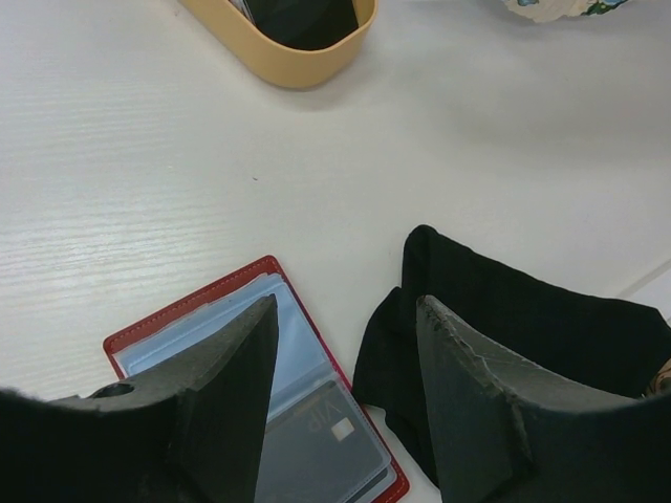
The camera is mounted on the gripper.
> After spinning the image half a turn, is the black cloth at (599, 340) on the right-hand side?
No.
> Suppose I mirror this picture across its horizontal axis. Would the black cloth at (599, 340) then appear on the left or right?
Right.
